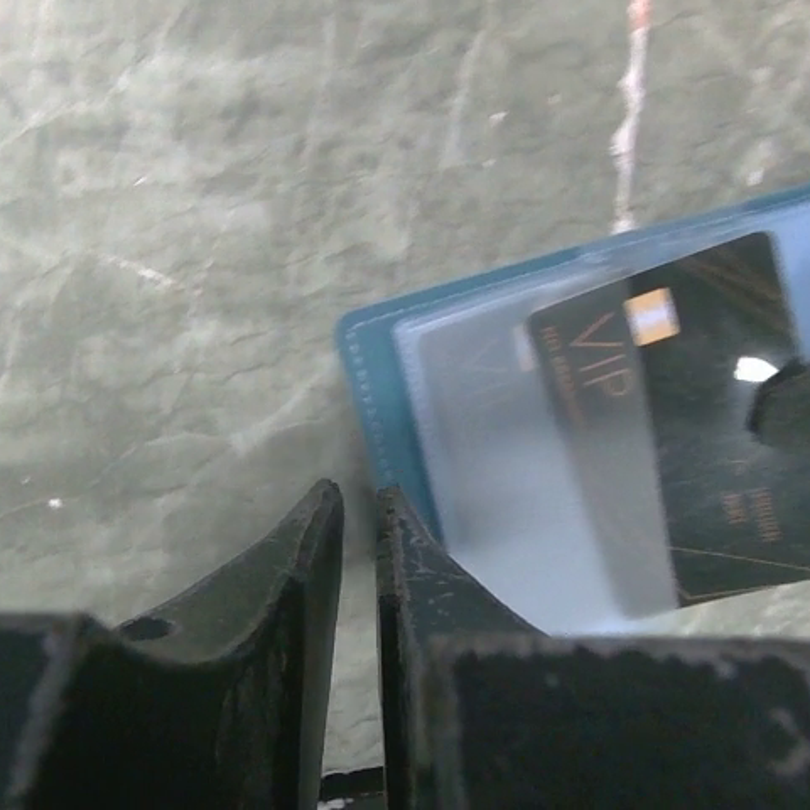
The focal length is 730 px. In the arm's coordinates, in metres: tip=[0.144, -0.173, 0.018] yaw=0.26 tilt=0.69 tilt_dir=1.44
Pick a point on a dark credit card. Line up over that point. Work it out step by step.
Dark credit card: pixel (660, 346)
Spot straight below the gripper: (339, 470)
Error right in the image ≈ 0.070 m
Error up in the image ≈ 0.028 m
Image right, in the arm's axes = (cos(yaw), sin(yaw)) = (cos(0.26), sin(0.26)) = (0.966, 0.257)
Image up, in the arm's axes = (-sin(yaw), cos(yaw)) = (-0.257, 0.966)
Move = error right * image right + error up * image up = 0.070 * (0.966, 0.257) + 0.028 * (-0.257, 0.966) = (0.060, 0.045) m
Goal = tip + move = (0.144, -0.173) + (0.060, 0.045) = (0.204, -0.128) m
Length of the move = sqrt(0.060^2 + 0.045^2) = 0.075 m
Lined up before moving (within 0.02 m)? 0.075 >= 0.02, so no
